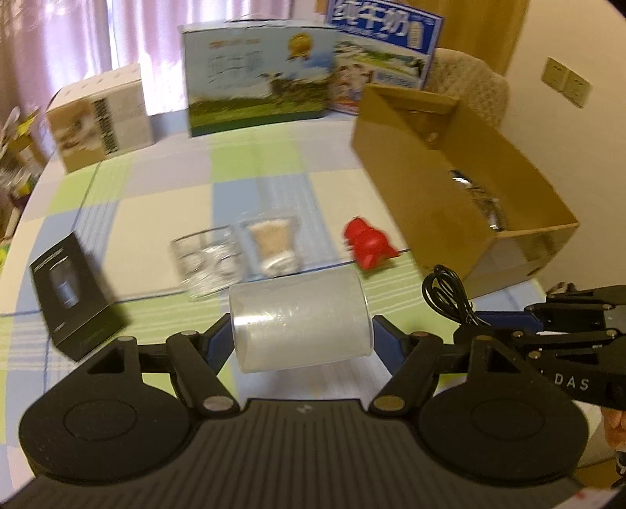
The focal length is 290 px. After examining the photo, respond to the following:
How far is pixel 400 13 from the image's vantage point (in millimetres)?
395

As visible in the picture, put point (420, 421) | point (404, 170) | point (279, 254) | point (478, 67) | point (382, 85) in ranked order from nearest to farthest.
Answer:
1. point (420, 421)
2. point (279, 254)
3. point (404, 170)
4. point (382, 85)
5. point (478, 67)

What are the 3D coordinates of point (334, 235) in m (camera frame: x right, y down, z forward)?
(0.038, -0.018, 0.371)

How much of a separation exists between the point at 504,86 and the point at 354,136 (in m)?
0.66

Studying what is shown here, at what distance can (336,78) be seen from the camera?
0.54 m

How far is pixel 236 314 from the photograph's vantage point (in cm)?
13.7

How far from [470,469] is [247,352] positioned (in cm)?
11.4

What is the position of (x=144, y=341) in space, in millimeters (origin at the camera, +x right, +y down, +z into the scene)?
(-162, 93, 253)

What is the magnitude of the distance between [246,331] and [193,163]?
0.38 m

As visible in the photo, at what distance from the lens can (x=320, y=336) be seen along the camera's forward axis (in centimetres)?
13.5

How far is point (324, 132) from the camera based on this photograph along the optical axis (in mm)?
534

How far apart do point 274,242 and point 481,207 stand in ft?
1.06

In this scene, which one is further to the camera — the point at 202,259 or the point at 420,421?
the point at 202,259

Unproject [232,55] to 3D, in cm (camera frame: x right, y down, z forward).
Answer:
(-11.6, -31.5, 39.0)

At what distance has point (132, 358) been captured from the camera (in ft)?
0.24

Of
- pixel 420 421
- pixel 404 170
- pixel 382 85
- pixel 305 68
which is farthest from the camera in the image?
pixel 305 68

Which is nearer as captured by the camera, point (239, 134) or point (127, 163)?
point (127, 163)

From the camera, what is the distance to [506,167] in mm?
383

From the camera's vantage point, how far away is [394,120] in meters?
0.35

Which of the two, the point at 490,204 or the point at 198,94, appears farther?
the point at 198,94

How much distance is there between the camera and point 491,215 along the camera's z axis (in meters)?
0.37

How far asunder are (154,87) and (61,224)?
1162mm

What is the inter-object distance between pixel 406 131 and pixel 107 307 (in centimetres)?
38.3
